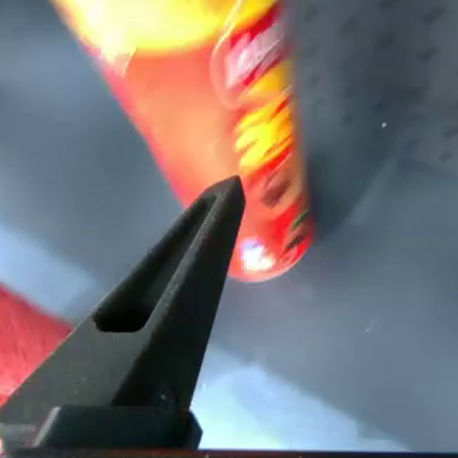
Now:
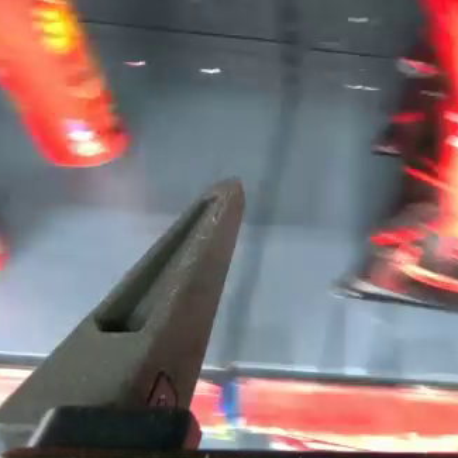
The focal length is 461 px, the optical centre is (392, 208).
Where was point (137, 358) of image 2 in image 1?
on the gripper
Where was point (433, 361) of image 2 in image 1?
out of view
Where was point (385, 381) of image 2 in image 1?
out of view
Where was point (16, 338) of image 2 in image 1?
out of view
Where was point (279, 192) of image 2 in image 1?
out of view
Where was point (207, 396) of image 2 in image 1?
out of view
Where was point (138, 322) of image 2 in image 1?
on the gripper
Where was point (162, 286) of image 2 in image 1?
on the gripper
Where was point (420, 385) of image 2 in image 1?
out of view
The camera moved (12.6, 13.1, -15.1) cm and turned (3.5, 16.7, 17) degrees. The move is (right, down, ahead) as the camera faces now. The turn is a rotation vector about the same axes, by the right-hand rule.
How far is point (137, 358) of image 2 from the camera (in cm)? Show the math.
Match in image 1: it moves with the camera, so can't triangulate
Depth ~ 7.0 cm
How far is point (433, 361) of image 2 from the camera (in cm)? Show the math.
Match in image 1: out of view, so can't triangulate
Depth ~ 34.4 cm
